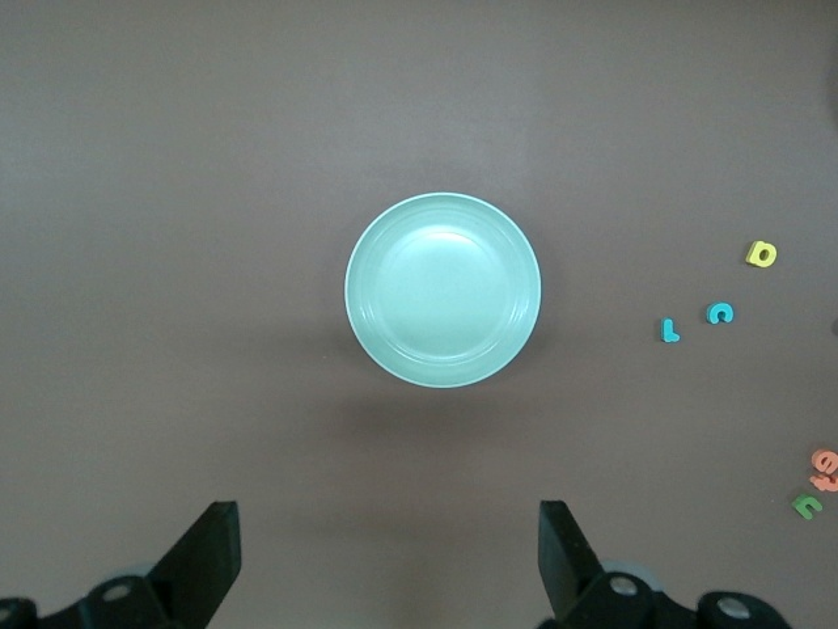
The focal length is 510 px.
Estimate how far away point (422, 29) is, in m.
0.496
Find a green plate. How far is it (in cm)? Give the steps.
Position in the image: (443, 281)
Endpoints: (345, 290), (540, 290)
Apparent size = 540 - 345 = 195 px
Actual size ~ 19.7 cm
Depth = focal length * actual size / apparent size = 510 * 19.7 / 195 = 51.5 cm
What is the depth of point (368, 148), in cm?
51.5
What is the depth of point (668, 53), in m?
0.497
